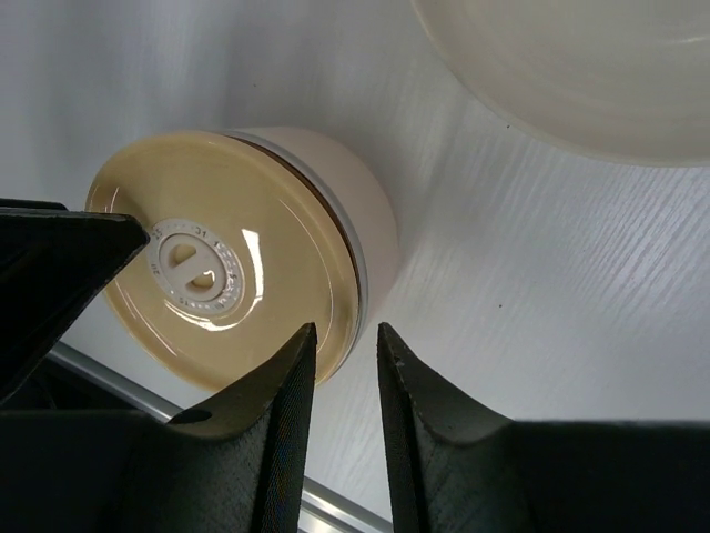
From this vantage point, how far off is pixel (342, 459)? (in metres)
Roughly 0.281 metres.
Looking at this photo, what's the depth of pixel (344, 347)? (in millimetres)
Close to 160 millimetres.
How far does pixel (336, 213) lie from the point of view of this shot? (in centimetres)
Pixel (336, 213) sits about 15.0 centimetres away.
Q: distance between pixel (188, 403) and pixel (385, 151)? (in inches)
Around 9.2 inches.
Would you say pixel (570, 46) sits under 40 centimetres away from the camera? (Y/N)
Y
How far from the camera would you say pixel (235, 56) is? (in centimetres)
I'd estimate 21.1 centimetres.
